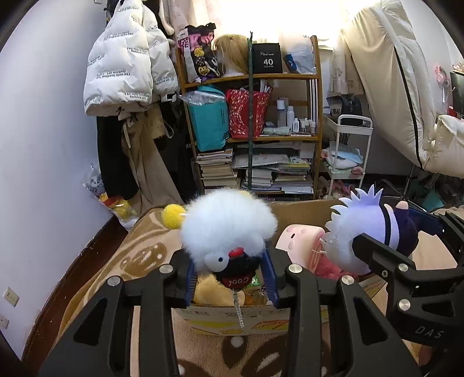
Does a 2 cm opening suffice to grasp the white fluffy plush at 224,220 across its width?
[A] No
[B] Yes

A

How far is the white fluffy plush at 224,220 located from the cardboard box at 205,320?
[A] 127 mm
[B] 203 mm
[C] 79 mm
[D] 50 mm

A

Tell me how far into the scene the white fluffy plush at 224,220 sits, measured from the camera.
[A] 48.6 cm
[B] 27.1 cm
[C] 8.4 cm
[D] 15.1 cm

C

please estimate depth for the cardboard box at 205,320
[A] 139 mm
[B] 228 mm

A

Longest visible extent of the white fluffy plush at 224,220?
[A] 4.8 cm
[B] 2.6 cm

A

